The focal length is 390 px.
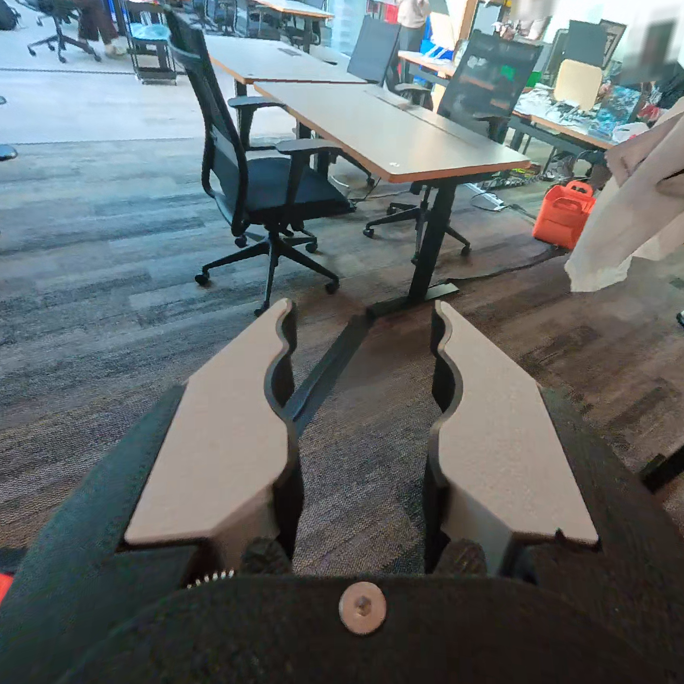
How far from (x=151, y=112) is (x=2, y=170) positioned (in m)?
1.553

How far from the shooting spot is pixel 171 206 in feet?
8.093

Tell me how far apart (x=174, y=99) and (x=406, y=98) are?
9.656 feet

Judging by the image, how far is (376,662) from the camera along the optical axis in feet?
0.149

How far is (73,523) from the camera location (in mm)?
67

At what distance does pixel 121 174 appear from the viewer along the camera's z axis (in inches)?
106.28

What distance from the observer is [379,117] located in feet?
5.963

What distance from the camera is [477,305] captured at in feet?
6.763

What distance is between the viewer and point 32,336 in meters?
1.602

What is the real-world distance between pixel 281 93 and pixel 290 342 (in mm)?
2165

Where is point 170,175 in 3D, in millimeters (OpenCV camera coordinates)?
(-1167, -1159, 2784)

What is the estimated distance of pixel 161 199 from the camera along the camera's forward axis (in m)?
2.513

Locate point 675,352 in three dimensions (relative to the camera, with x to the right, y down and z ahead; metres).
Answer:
(1.755, 0.053, 1.936)

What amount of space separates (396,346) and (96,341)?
4.027ft

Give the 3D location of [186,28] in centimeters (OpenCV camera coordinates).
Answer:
(-45.8, -94.1, 120.2)

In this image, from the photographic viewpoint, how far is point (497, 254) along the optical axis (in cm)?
248.6
